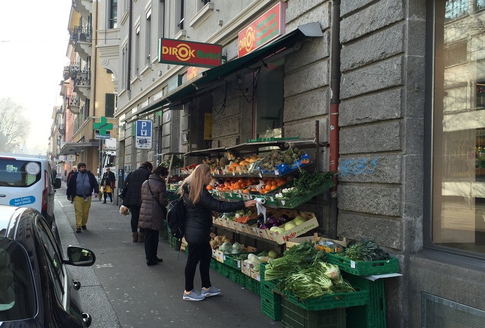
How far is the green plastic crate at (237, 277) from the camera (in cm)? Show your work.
Edge pixels: (230, 267), (245, 288)
Actual span ≈ 40.7 cm
Span in the image = sqrt((245 - 230)^2 + (288 - 267)^2) = 26 px
Focal length ≈ 440 px
Distance from the camera = focal length * actual span / span in the image = 440 * 40.7 / 26 = 688.8 cm
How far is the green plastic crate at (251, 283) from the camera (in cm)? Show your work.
Edge pixels: (242, 274), (259, 295)
Actual span ≈ 38.3 cm
Span in the image = sqrt((259 - 242)^2 + (295 - 274)^2) = 27 px
Distance from the camera = focal length * actual span / span in the image = 440 * 38.3 / 27 = 624.1 cm
